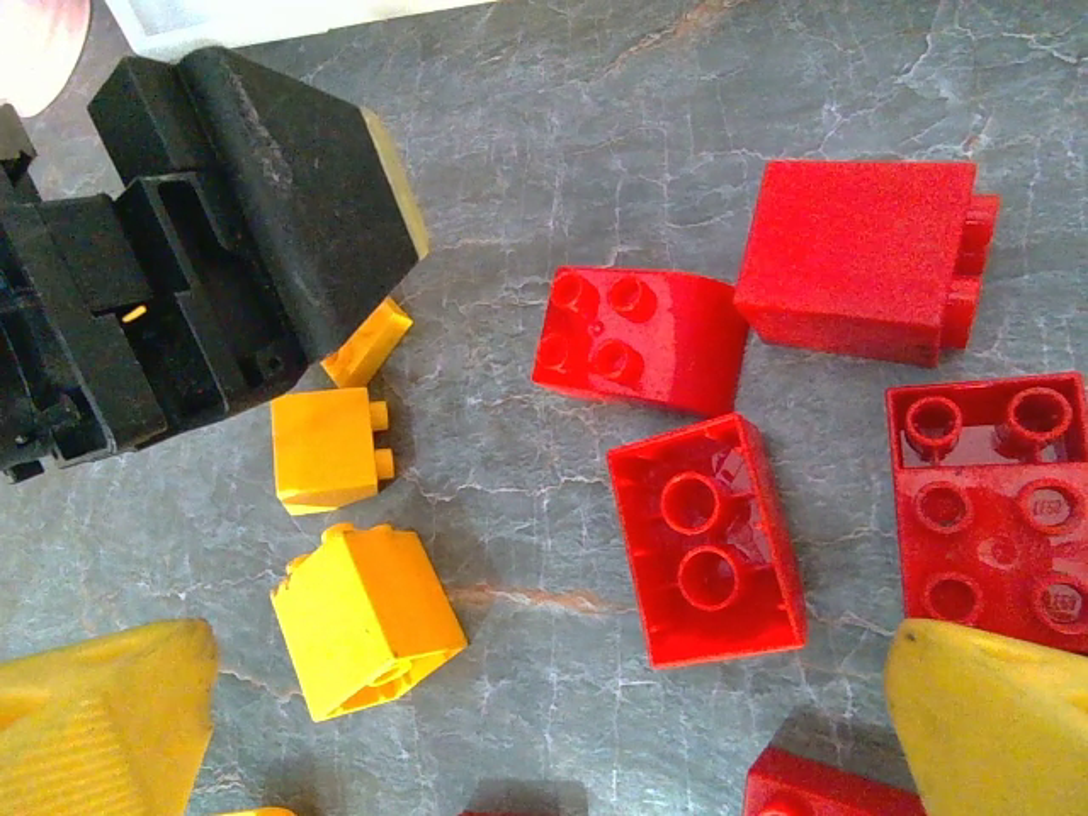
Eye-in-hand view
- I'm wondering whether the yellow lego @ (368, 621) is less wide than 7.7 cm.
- yes
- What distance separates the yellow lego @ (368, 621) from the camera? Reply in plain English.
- It's roughly 16.7 cm from the lens.
